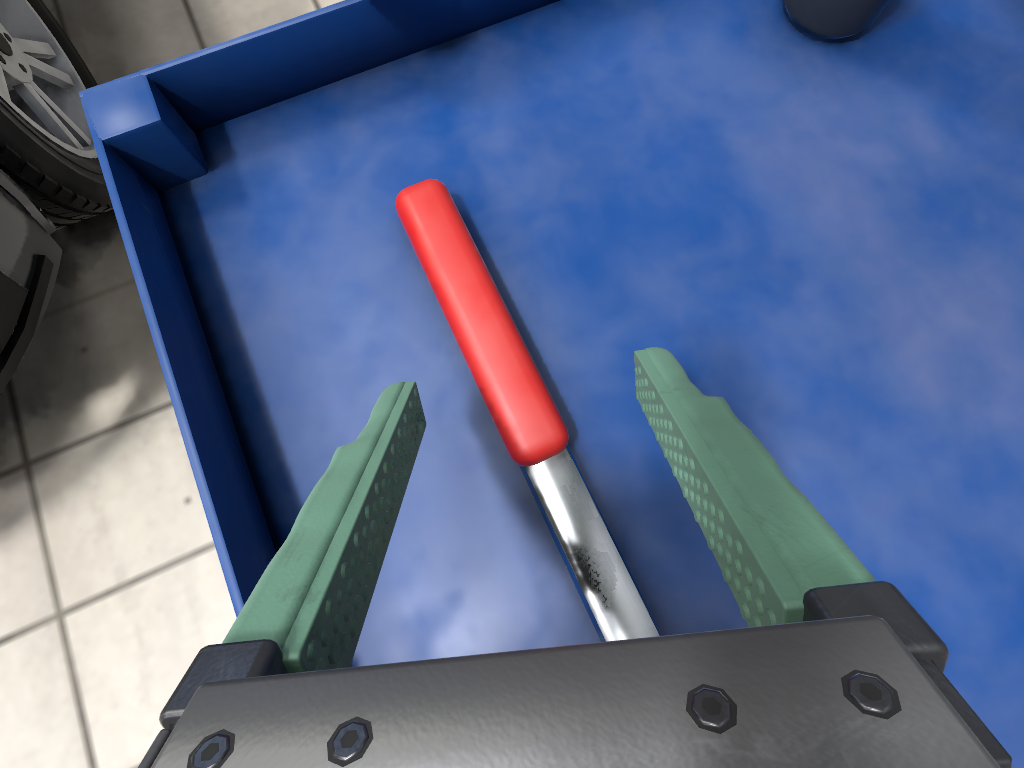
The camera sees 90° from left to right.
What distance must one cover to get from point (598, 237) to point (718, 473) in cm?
17.1

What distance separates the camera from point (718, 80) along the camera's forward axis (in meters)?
0.271

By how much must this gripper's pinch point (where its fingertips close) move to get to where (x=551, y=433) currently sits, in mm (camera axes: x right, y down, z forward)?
(11, 18, 34)

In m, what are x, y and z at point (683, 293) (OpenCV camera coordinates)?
(0.080, -0.042, 0.239)

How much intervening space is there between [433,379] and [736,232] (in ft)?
0.530

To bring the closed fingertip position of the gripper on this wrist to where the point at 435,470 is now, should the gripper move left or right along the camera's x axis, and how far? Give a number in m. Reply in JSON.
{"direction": "left", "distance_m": 0.037}

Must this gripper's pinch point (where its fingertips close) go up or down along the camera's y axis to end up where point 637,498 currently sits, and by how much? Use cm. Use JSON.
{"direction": "down", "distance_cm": 4.7}

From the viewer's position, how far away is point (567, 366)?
9.05 inches

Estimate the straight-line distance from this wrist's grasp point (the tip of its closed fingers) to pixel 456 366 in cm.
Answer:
6.9

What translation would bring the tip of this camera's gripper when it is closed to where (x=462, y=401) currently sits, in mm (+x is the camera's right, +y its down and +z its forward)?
(-27, 6, 57)

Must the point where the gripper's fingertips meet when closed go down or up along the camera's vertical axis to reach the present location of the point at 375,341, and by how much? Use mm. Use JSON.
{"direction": "up", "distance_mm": 21}

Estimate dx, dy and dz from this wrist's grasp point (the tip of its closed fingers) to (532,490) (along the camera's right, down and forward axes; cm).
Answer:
(0.3, 4.2, 4.0)

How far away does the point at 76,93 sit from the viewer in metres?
1.098

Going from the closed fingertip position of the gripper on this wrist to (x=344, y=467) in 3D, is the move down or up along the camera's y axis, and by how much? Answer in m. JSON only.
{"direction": "down", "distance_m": 0.019}

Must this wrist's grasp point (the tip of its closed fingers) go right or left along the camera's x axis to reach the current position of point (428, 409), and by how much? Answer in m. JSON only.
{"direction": "left", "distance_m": 0.042}

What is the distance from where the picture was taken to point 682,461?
116 mm

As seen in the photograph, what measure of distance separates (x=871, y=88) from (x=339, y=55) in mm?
277

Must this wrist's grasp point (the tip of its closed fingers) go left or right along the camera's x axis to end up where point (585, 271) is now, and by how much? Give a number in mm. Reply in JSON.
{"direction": "right", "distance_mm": 30}

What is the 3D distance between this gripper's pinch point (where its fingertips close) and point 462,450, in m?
0.064

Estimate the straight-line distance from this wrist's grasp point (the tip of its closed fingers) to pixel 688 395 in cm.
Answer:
5.6
